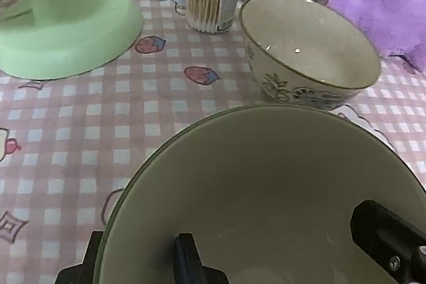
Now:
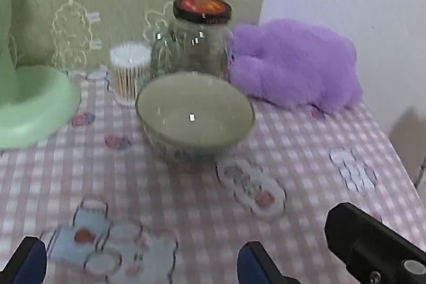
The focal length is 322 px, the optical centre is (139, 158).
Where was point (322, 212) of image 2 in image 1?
out of view
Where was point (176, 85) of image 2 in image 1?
[279, 9]
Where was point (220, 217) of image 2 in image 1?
hidden
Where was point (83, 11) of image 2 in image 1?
out of view
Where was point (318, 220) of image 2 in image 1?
out of view
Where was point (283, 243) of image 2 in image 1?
hidden
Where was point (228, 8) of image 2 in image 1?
out of view
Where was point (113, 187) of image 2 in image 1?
hidden
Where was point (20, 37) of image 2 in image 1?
out of view
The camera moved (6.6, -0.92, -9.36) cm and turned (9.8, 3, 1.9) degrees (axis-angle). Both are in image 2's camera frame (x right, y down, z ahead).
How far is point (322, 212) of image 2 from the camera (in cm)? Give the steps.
Same point in image 1: out of view, so can't triangulate
Depth ≈ 31.7 cm
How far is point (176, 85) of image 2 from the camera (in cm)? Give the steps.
Same point in image 1: (279, 9)
Lens distortion: too large to triangulate
Depth ≈ 37.0 cm
